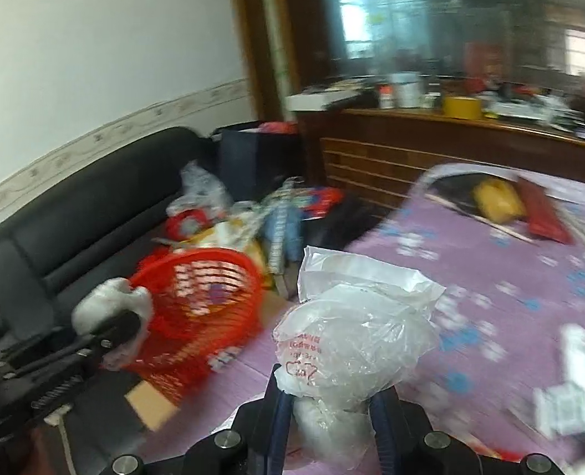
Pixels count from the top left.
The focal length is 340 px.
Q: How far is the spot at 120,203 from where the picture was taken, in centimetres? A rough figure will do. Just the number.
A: 111
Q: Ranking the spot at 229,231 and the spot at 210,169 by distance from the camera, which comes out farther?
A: spot at 210,169
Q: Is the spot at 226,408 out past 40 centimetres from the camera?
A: No.
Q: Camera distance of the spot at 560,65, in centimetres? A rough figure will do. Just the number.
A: 63
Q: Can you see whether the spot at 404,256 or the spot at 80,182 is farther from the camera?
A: spot at 80,182
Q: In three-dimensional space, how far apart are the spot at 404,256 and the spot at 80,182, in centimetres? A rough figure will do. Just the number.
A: 114
